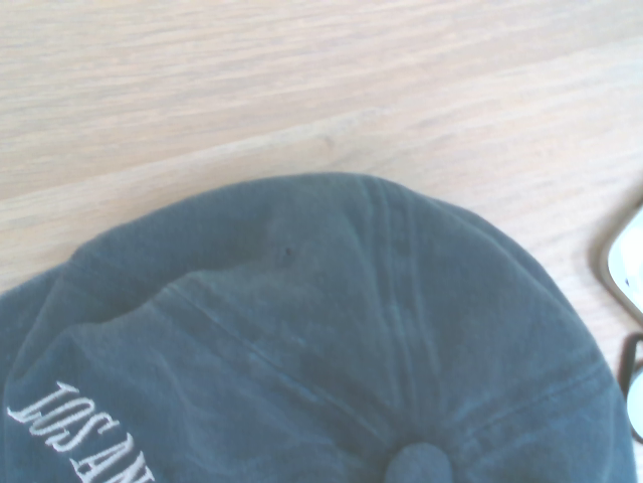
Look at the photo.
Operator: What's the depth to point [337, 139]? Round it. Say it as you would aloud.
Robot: Twenty-four centimetres
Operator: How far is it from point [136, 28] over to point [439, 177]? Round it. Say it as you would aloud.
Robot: Thirteen centimetres
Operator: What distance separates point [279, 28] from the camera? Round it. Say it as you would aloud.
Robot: Twenty-four centimetres
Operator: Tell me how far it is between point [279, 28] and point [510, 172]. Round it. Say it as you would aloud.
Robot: Eleven centimetres
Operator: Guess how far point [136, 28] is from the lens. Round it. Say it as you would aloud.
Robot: Twenty-three centimetres
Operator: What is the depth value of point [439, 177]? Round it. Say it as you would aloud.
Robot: Twenty-four centimetres
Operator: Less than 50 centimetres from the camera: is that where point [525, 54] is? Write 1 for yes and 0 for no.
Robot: 1
